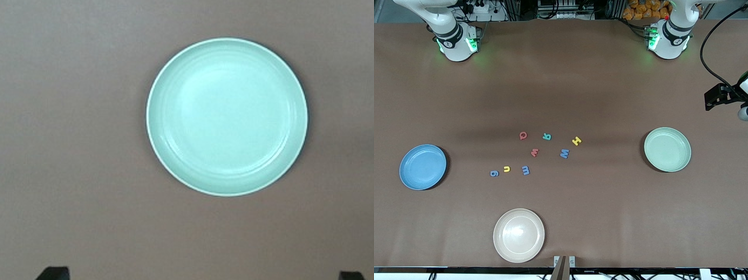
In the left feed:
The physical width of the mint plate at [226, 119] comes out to 205 mm.
